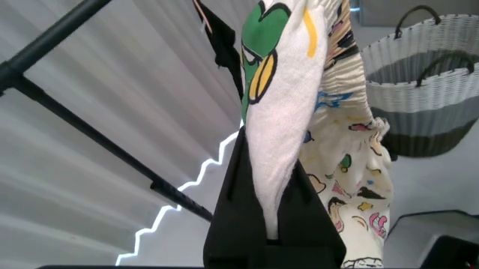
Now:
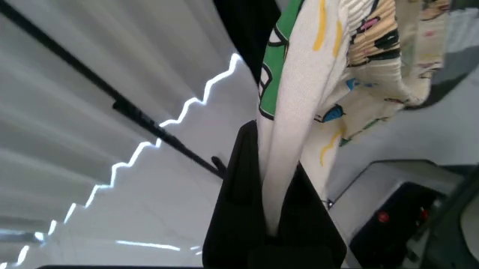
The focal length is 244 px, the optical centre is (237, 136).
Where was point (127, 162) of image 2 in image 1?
[150, 227]
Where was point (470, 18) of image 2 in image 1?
[464, 75]
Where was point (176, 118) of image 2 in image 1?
[195, 180]
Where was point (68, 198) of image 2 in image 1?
out of view
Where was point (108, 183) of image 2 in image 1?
[132, 251]
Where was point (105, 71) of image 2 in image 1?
[132, 143]
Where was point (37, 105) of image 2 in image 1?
[72, 179]
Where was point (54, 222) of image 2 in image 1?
out of view
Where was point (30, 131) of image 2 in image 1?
[63, 204]
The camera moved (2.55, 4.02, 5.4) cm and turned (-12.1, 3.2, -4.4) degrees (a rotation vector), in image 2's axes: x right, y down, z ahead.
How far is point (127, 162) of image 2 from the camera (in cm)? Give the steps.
Same point in image 1: (150, 227)
Lens distortion: small
Without the rotation = (150, 227) rotated by (12.1, -3.2, 4.4) degrees = (135, 166)
Parallax in x = 135 - 127 = 8 px, too small to triangulate
Depth by eye ~ 145.5 cm
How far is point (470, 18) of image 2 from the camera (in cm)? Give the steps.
Same point in image 1: (464, 75)
Lens distortion: too large to triangulate
Depth by eye ~ 65.7 cm
